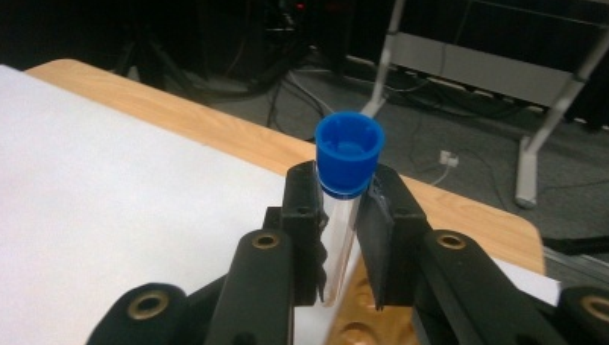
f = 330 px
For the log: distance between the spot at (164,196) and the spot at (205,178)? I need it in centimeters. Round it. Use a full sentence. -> From the spot at (164,196) to the spot at (205,178) it is 5 cm.
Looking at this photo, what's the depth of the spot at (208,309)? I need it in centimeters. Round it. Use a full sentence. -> The image puts the spot at (208,309) at a depth of 7 cm.
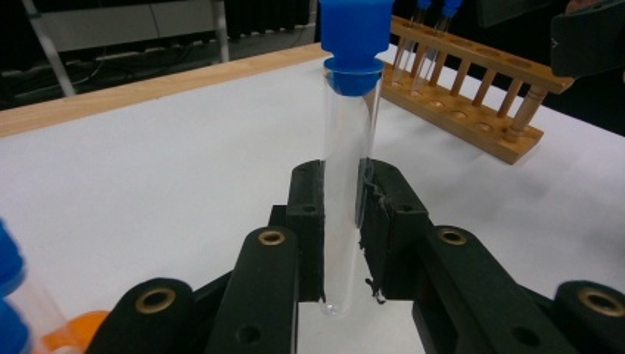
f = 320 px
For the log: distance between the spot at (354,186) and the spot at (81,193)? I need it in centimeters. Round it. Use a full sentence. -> From the spot at (354,186) to the spot at (81,193) it is 25 cm.
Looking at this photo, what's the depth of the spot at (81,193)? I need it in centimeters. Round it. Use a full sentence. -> The image puts the spot at (81,193) at a depth of 25 cm.
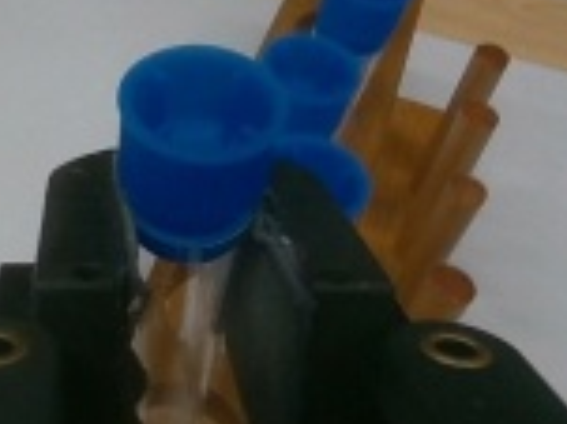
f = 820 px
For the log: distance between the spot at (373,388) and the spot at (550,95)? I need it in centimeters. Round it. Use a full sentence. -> From the spot at (373,388) to the spot at (550,95) it is 30 cm.
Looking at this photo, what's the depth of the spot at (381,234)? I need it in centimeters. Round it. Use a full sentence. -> The image puts the spot at (381,234) at a depth of 27 cm.
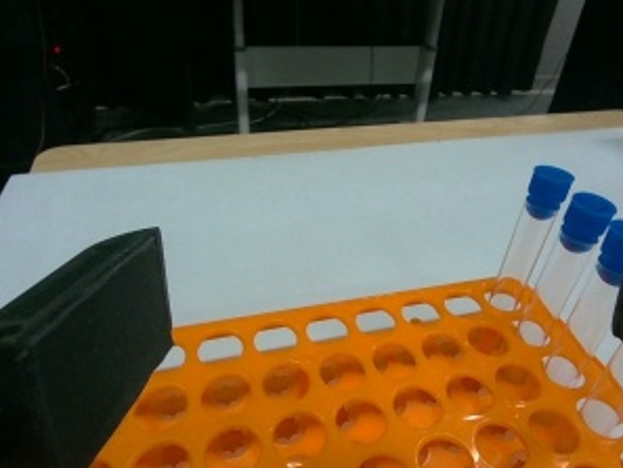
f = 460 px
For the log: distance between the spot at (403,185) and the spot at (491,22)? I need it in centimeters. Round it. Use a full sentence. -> From the spot at (403,185) to the spot at (491,22) it is 229 cm.
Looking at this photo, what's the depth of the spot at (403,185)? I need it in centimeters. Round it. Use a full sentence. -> The image puts the spot at (403,185) at a depth of 41 cm.
